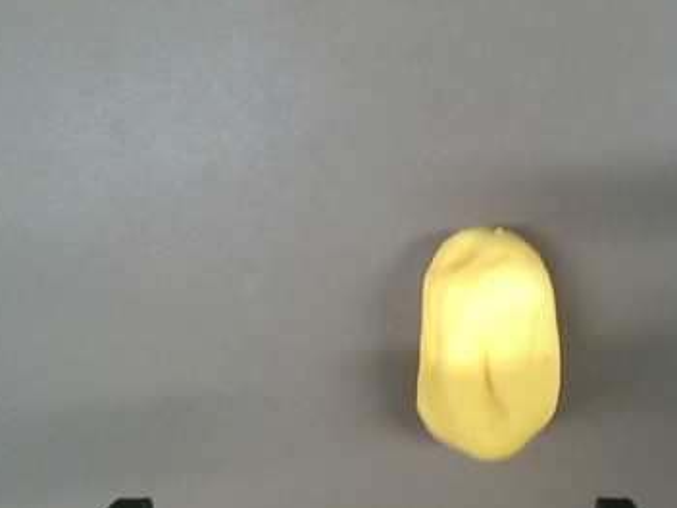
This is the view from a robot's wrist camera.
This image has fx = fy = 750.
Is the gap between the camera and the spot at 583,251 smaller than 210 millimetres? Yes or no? No.
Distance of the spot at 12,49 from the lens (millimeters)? 328 millimetres.
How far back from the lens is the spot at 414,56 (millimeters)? 304 millimetres.
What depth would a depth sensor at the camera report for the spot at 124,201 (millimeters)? 329 millimetres.
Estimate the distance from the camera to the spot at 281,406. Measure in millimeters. 329 millimetres.
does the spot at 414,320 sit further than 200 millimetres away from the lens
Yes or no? Yes.
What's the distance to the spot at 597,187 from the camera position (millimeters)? 299 millimetres.
